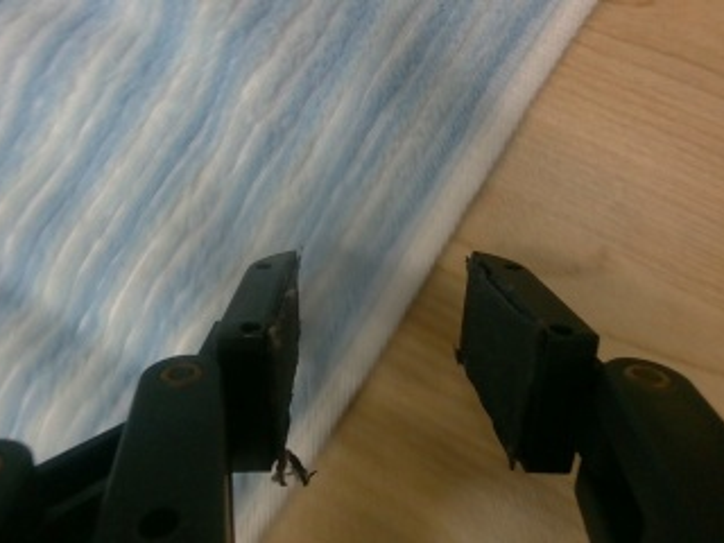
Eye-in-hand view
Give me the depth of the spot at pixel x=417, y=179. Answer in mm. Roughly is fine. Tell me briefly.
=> The spot at pixel x=417, y=179 is at a depth of 121 mm.
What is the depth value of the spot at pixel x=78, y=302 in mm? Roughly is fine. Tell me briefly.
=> Looking through the camera, the spot at pixel x=78, y=302 is about 120 mm away.
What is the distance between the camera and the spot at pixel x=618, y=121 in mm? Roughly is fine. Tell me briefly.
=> From the lens, the spot at pixel x=618, y=121 is about 121 mm away.
